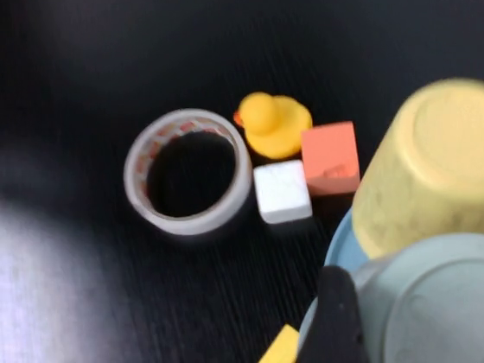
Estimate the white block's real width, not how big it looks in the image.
36 mm

